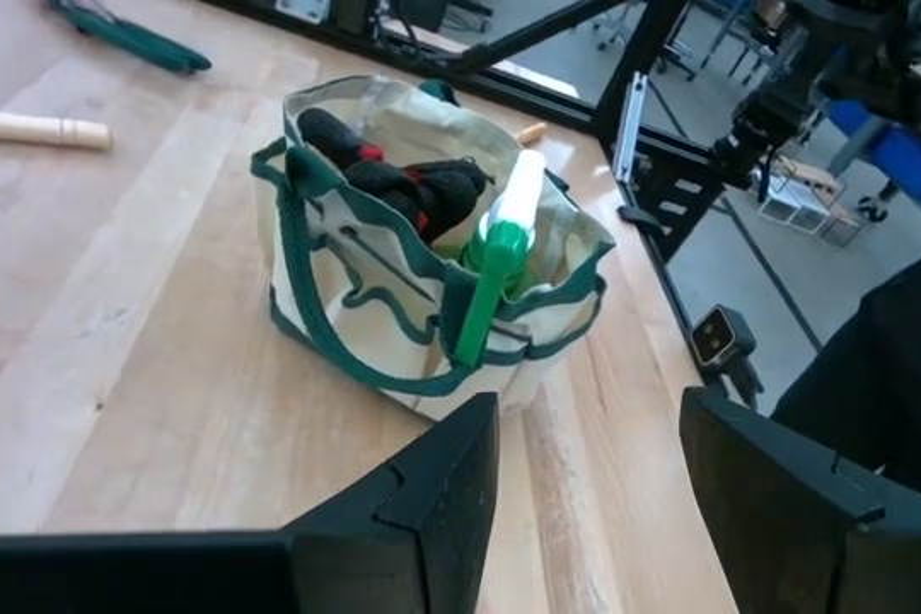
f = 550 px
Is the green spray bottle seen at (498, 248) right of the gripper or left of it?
Left

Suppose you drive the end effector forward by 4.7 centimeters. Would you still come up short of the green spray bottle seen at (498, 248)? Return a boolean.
True

